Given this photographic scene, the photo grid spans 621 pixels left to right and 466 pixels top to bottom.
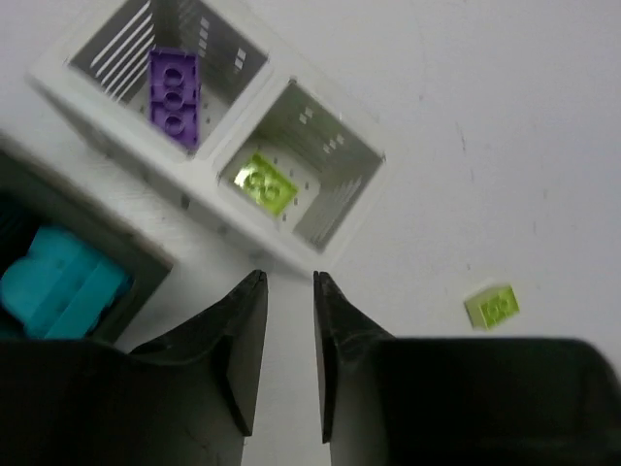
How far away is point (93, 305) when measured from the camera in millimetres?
217

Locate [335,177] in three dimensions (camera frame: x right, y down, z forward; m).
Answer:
(0.025, -0.047, 0.304)

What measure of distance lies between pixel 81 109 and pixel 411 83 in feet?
1.05

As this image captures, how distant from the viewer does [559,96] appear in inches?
17.93

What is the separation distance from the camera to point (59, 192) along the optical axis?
7.30 inches

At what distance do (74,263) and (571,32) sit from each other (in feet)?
1.94

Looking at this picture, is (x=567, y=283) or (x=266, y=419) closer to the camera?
(x=266, y=419)

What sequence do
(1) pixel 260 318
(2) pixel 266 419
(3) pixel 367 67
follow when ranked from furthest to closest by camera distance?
(3) pixel 367 67 > (2) pixel 266 419 > (1) pixel 260 318

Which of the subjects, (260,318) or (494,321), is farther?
(494,321)

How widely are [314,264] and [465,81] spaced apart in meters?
0.32

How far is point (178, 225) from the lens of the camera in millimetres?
325

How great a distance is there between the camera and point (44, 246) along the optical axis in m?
0.24

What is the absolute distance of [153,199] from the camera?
320mm

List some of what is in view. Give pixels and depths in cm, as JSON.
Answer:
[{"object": "lime lego", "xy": [264, 185], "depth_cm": 32.4}, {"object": "white container", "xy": [209, 208], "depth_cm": 21.1}, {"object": "black container", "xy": [108, 228], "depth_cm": 19.2}, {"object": "purple lego", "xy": [173, 92], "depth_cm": 25.3}]

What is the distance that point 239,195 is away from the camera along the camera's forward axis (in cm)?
21.1

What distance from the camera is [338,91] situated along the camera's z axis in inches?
9.11

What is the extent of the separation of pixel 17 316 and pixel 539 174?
0.52 metres

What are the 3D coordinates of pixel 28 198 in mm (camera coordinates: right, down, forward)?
(-132, -18, 181)
